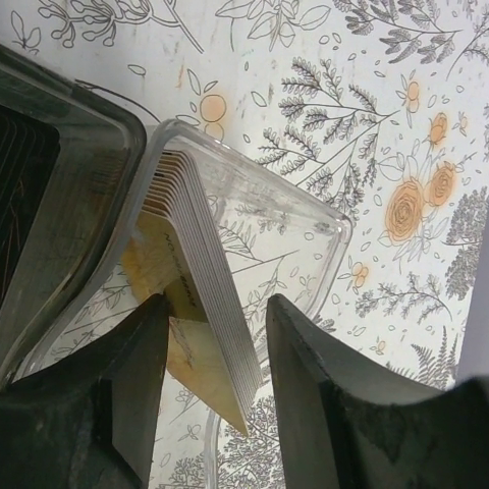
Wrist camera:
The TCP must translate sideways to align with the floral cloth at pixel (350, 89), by 2.6 in to the right.
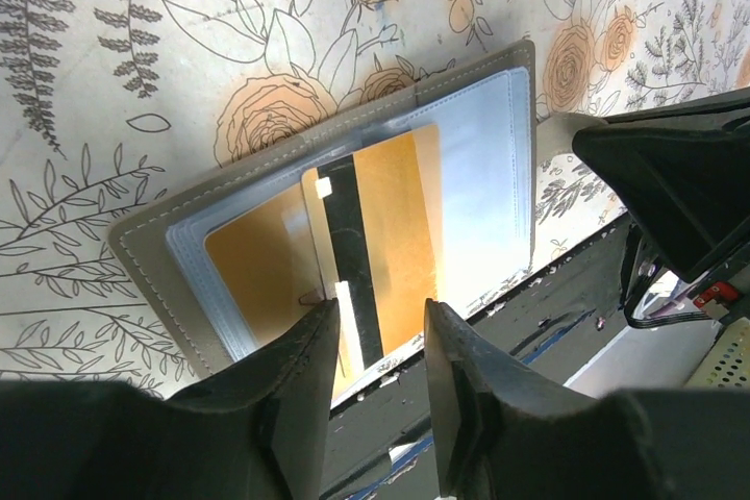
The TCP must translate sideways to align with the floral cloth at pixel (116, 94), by 2.4 in to the left.
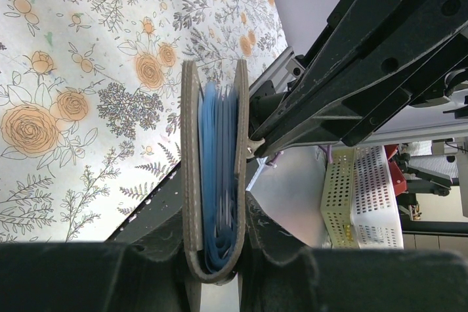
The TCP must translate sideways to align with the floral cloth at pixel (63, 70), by 5.5 in to the left.
